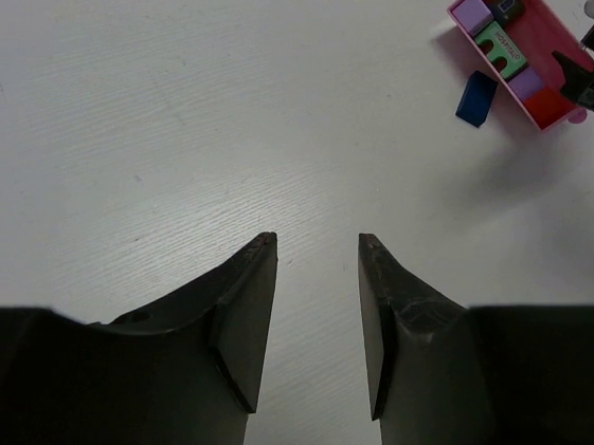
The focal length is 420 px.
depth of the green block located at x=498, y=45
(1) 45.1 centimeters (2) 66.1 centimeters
(1) 45.1 centimeters
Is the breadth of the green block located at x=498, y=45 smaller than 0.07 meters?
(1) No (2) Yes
(2) Yes
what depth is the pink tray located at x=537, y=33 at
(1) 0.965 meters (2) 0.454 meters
(2) 0.454 meters
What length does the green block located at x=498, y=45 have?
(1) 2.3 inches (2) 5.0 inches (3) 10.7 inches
(1) 2.3 inches
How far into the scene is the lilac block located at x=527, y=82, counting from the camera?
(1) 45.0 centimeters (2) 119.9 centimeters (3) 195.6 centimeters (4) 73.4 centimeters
(1) 45.0 centimeters
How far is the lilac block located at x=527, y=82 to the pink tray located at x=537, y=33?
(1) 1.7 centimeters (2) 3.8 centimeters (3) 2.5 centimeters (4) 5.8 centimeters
(4) 5.8 centimeters
